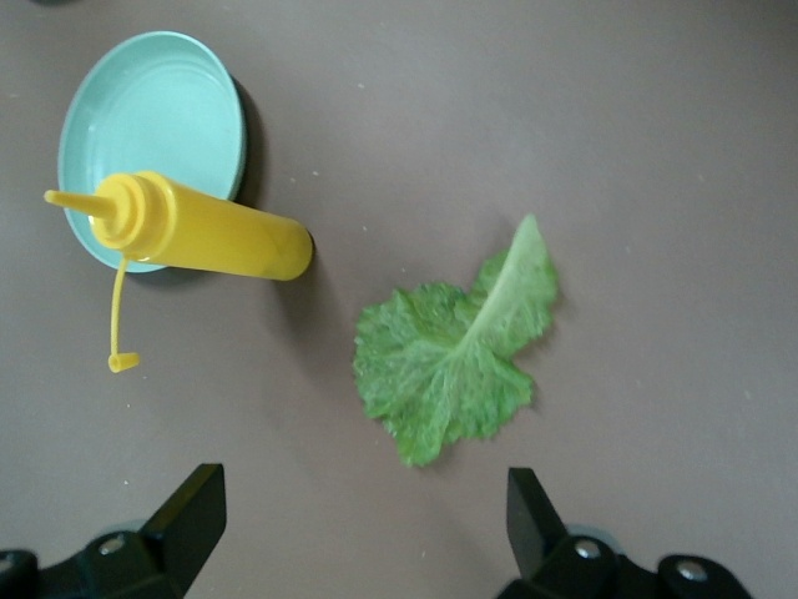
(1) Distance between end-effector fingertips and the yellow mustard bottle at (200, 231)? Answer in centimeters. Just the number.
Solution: 16.4
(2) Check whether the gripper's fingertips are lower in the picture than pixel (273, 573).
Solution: no
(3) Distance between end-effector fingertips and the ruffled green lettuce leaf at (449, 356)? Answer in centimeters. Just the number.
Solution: 15.0
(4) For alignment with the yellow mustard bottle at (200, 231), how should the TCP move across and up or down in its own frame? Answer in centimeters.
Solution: left 9.5, up 8.6
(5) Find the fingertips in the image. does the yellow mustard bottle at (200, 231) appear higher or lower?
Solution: higher
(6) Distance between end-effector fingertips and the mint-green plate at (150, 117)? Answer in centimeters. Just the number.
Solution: 39.6
